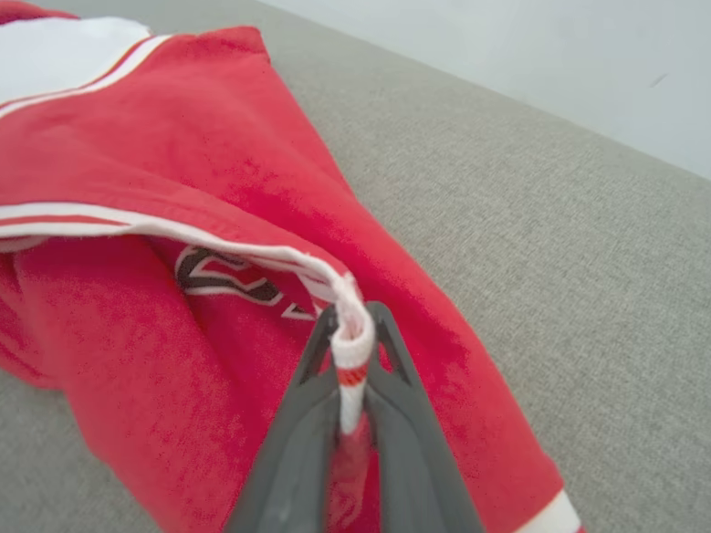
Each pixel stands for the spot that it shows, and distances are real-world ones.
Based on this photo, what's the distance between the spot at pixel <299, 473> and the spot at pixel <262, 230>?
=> about 3.1 in
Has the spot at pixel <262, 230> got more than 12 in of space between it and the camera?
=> no
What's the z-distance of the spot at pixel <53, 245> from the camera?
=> about 6.0 in
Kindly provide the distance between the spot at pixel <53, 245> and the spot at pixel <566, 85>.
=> about 18.9 in
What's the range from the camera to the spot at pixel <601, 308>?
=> about 7.0 in
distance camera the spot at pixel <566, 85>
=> about 18.1 in
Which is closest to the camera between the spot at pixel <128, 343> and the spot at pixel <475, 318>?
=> the spot at pixel <128, 343>
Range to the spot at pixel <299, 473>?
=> about 2.4 in
